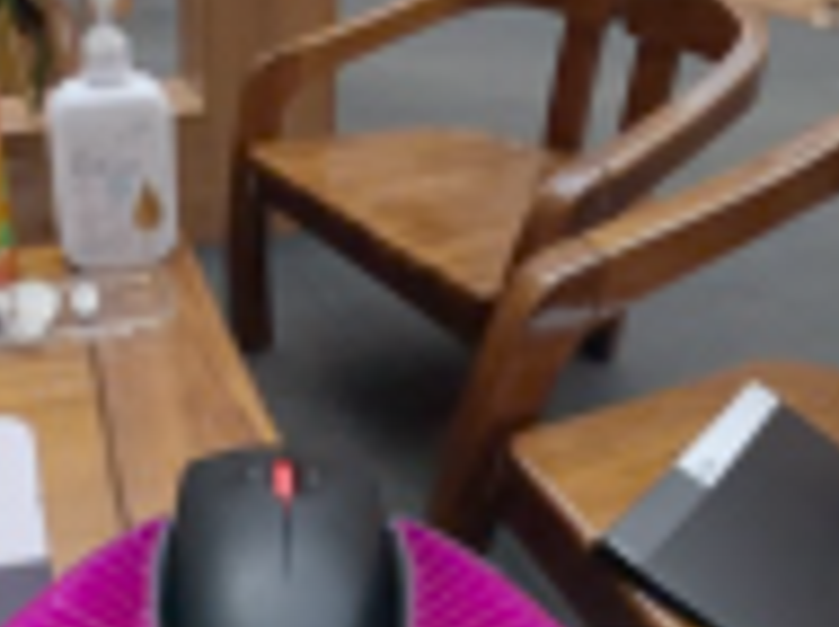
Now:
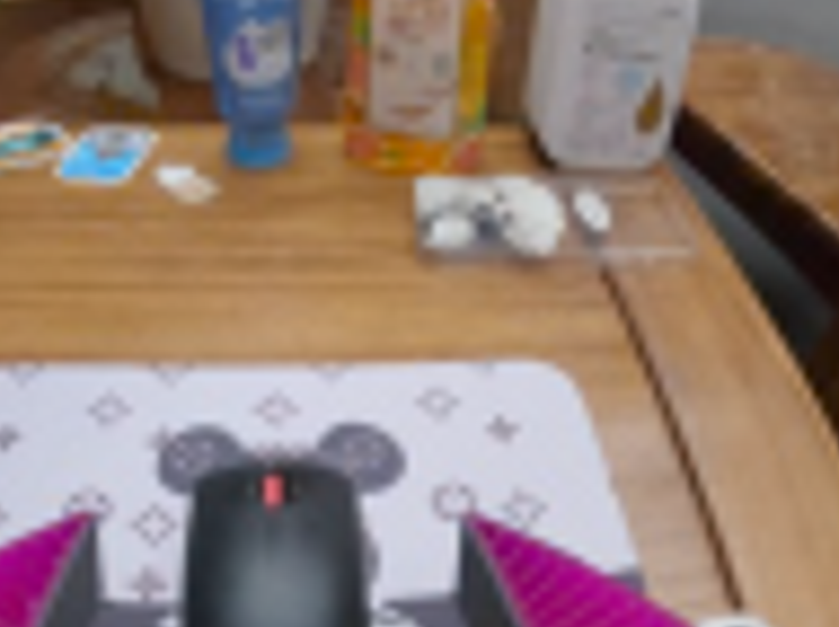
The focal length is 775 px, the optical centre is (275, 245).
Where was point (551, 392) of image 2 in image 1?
[9, 438]
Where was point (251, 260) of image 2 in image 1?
out of view
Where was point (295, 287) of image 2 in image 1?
out of view
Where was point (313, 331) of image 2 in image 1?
out of view
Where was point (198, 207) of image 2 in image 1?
out of view
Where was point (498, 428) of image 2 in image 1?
out of view
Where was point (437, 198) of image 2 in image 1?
out of view
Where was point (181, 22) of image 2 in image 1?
out of view
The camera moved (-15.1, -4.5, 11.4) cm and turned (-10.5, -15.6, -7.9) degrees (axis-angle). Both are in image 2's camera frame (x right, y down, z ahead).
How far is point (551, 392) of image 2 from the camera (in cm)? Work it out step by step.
Match in image 1: (9, 438)
Lens distortion: too large to triangulate
Depth by eye ≈ 30.1 cm
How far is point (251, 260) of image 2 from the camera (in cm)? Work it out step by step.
Match in image 1: out of view, so can't triangulate
Depth by eye ≈ 37.8 cm
